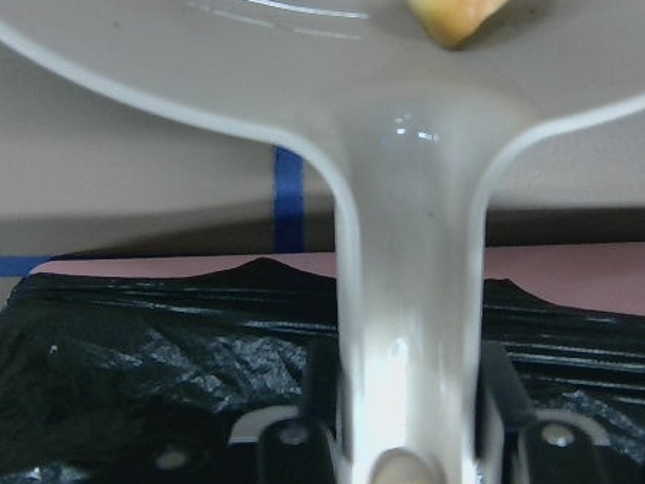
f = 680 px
### Checking: how far is the spot at pixel 610,236 from my camera right now, in meters?
0.251 m

### Work out which of the spot at pixel 371,468 and the spot at pixel 535,119 is closer to the camera.
the spot at pixel 535,119

### Could you figure out which of the spot at pixel 522,23 and the spot at pixel 277,149 is farther away?
the spot at pixel 277,149

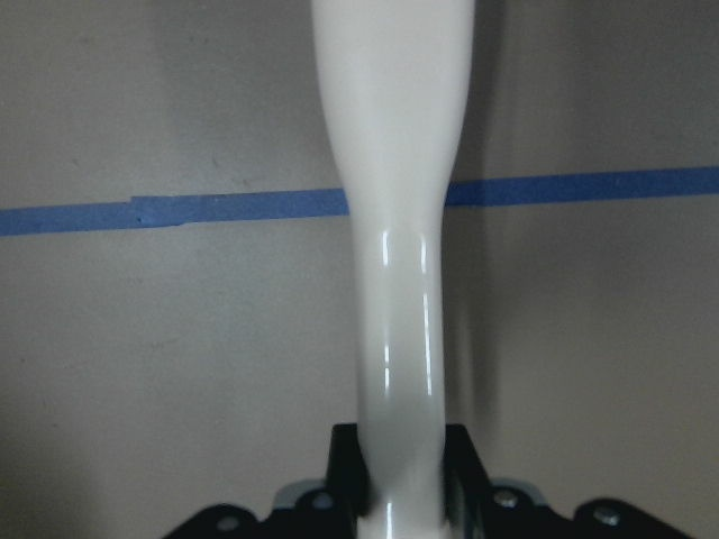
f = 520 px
### Checking: how far is the spot at pixel 308,65 from my camera right now, in meters?
0.174 m

### Work out which of the spot at pixel 247,514 and the spot at pixel 552,395 is closer to the camera.
the spot at pixel 247,514

### Could you figure out which of the spot at pixel 570,109 and the spot at pixel 638,477 is farther away?
the spot at pixel 638,477

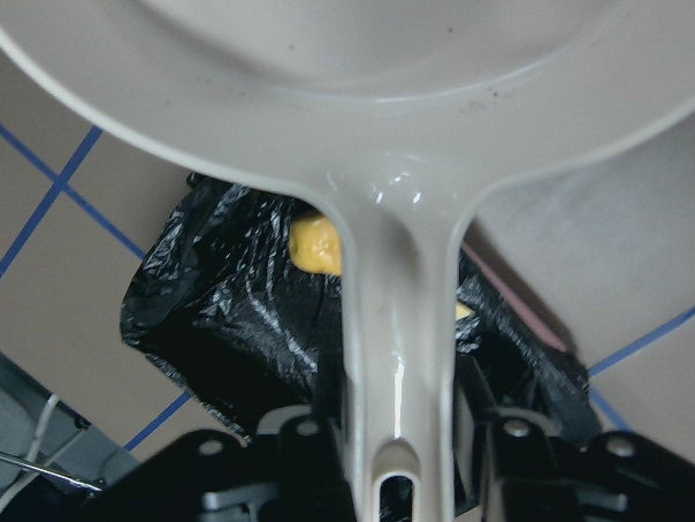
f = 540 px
### Checking: how far is the spot at pixel 638,100 from my camera right now, in meters?
0.141 m

### Work out which of the spot at pixel 260,444 and the spot at pixel 485,315 is closer to the camera.
the spot at pixel 260,444

### Could you figure out which of the spot at pixel 422,114 and the spot at pixel 616,250 is farther away?
the spot at pixel 616,250

